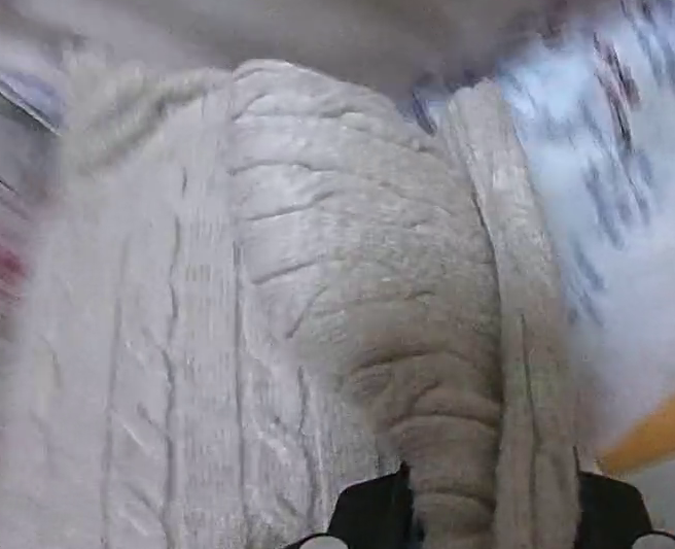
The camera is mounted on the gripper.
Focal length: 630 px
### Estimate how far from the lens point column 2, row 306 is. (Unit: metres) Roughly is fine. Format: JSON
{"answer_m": 0.18}

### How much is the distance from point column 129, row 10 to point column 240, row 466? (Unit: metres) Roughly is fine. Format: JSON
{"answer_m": 0.13}

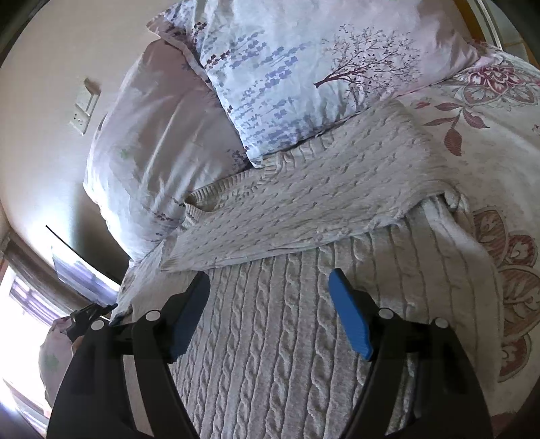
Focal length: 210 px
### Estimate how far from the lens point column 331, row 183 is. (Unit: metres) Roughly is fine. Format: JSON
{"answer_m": 0.18}

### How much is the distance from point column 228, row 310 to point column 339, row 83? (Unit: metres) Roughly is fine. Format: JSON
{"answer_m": 0.26}

